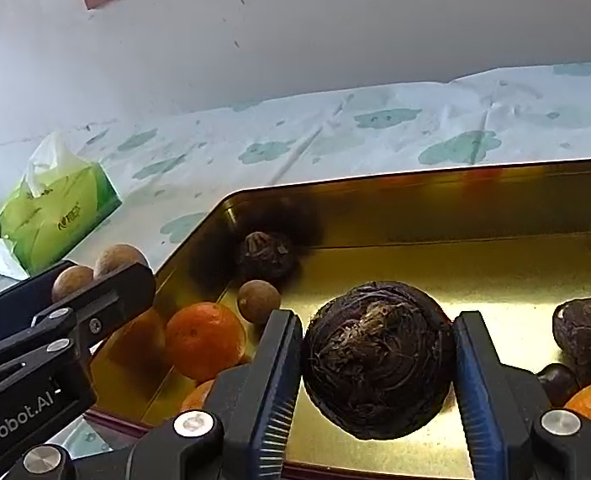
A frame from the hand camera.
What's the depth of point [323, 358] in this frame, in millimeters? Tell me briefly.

Around 110 millimeters.

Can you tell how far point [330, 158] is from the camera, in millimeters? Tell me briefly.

It's about 448 millimeters away.

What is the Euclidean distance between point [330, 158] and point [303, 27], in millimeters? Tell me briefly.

My estimate is 348 millimeters.

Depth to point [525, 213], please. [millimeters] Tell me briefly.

Maybe 258 millimeters.

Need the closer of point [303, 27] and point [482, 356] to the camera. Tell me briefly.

Point [482, 356] is nearer.

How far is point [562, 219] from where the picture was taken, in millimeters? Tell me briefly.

249 millimeters, roughly.

